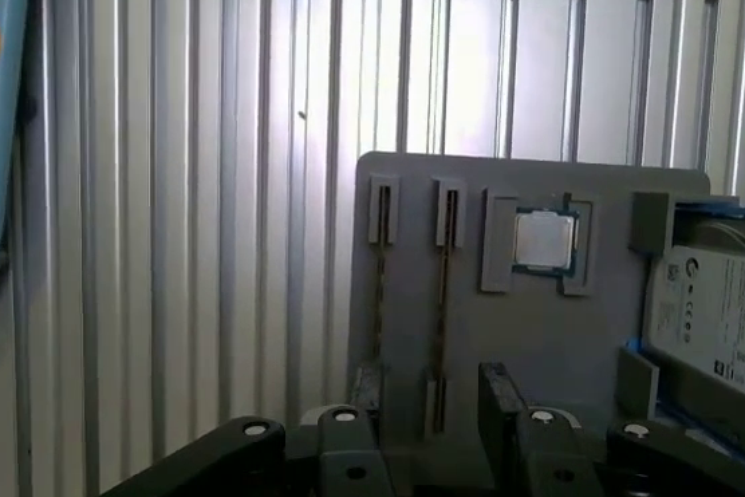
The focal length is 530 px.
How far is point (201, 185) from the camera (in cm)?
30.5
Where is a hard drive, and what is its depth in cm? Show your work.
Position in the image: (733, 298)
Endpoints: (732, 206), (732, 444)
Apparent size = 444 - 206 = 238 px
True size ≈ 10.7 cm
Depth = focal length · true size / apparent size = 530 · 10.7 / 238 = 23.8 cm
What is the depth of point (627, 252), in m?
0.31
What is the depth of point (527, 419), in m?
0.11
